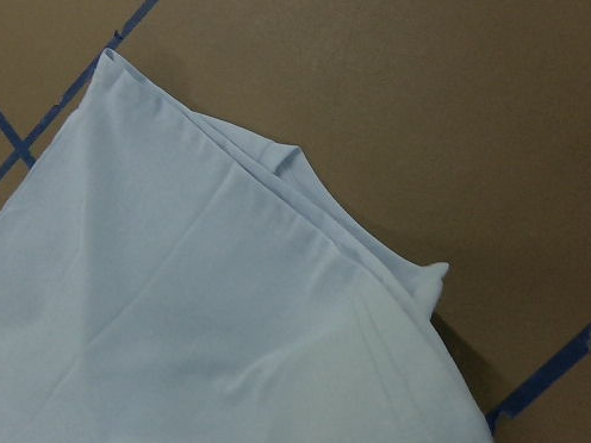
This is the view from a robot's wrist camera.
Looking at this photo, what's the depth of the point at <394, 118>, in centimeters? about 36.8 cm
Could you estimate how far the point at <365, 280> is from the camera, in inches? about 13.7 in
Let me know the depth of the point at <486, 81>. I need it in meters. about 0.353 m
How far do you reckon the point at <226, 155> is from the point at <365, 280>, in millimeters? about 138 mm
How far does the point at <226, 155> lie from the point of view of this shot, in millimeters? about 402 mm
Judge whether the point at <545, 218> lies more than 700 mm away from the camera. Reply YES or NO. NO
